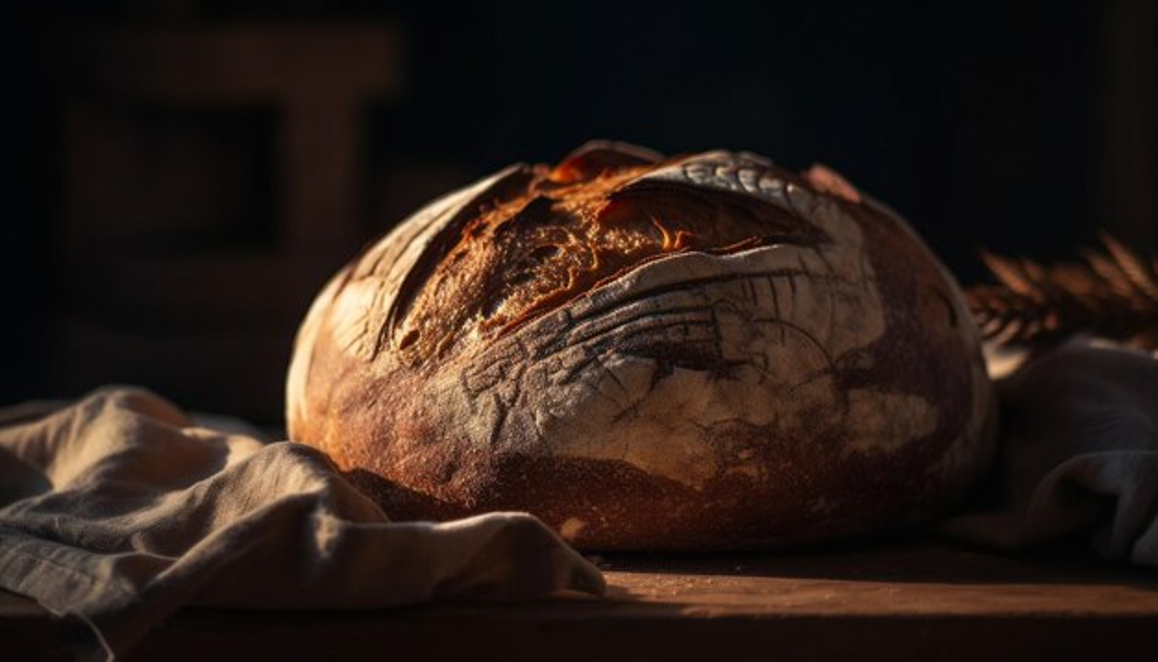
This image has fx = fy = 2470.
the loaf of bread at column 648, row 359 camera range	84.2 centimeters
the point at column 12, row 487 depth estimate	95.1 centimeters
camera-to-point at column 435, row 233 distance	90.8 centimeters
the point at column 655, row 274 depth estimate	85.8 centimeters
measured distance the point at column 646, row 405 to the loaf of bread at column 648, row 359	1.6 centimeters
distance camera to the point at column 646, row 405	84.0 centimeters
measured distance the point at column 12, row 487 to the point at column 435, row 233	19.6 centimeters
